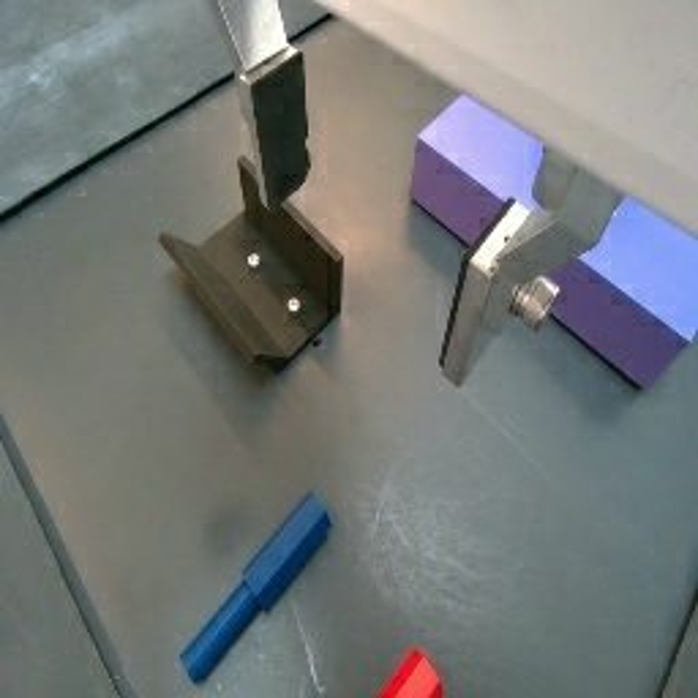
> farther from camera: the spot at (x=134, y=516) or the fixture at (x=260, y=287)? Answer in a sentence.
The fixture at (x=260, y=287) is further away.
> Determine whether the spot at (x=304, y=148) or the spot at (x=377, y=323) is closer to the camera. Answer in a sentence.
The spot at (x=304, y=148) is in front.
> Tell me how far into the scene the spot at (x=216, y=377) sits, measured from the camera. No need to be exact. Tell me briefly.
13 in.
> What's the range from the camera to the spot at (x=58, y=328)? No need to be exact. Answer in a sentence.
I'd say 13 in.
